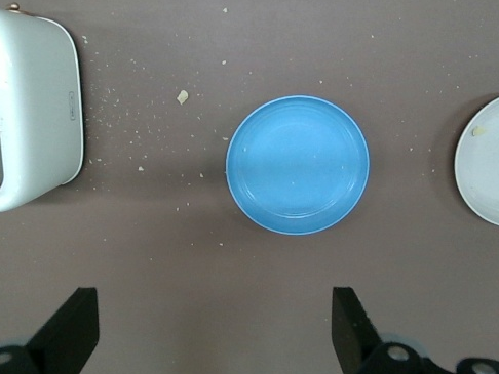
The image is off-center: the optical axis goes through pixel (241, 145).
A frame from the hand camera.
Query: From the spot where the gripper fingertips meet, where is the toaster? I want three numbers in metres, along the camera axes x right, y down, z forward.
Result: [-0.223, -0.161, 0.241]
